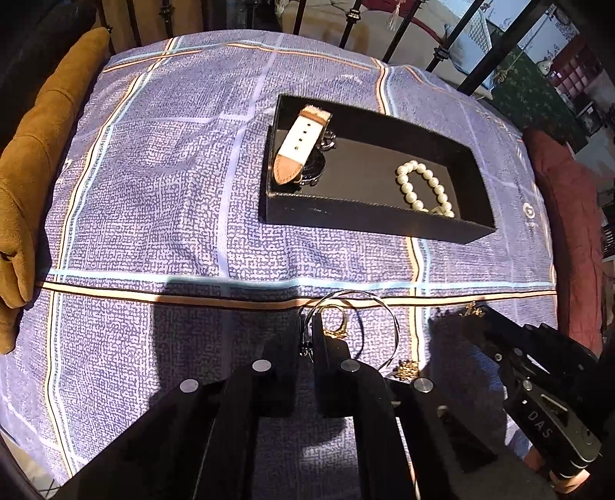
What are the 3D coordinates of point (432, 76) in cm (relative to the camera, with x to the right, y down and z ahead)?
(21.2, -30.9, 26.6)

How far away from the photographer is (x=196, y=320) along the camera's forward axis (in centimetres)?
13.3

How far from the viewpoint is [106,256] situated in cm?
12.8

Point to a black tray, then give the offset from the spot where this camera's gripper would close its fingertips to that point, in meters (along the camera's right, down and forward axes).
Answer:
(368, 227), offset (0.046, -0.058, 0.039)

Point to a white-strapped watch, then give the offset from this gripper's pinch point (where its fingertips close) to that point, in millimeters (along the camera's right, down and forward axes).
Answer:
(303, 146), offset (-2, -100, -5)

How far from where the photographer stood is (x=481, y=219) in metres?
0.18

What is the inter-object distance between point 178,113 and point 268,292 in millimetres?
188

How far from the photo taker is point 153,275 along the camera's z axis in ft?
0.44

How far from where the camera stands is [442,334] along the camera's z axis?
16.8 cm

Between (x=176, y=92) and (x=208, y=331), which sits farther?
(x=176, y=92)

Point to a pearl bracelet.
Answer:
[423, 189]

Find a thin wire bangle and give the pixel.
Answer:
[381, 302]

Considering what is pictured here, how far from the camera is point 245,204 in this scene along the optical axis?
16.1cm

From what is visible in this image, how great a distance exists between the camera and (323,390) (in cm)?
7.0

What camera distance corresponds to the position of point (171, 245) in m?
0.14

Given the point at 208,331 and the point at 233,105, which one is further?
the point at 233,105

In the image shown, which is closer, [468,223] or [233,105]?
[468,223]

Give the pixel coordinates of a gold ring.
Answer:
(341, 330)

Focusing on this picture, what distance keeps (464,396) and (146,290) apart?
0.27 metres

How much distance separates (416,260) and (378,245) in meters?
0.04

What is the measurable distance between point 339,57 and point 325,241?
0.28 metres

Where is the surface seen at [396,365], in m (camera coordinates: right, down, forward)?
(0.066, 0.079, 0.153)

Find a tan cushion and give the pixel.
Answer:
[27, 184]
